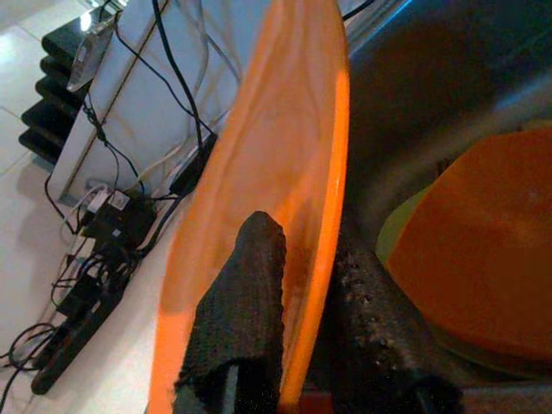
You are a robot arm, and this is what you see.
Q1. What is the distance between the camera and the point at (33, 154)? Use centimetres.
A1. ~86.8 centimetres

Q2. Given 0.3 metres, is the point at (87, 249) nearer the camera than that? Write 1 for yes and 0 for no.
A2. 0

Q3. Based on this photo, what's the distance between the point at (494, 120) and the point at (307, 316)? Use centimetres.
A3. ~39.7 centimetres

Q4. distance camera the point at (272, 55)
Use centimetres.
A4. ~19.3 centimetres

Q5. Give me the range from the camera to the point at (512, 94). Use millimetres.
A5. ~358 millimetres

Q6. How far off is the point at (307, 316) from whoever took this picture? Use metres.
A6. ~0.067 metres

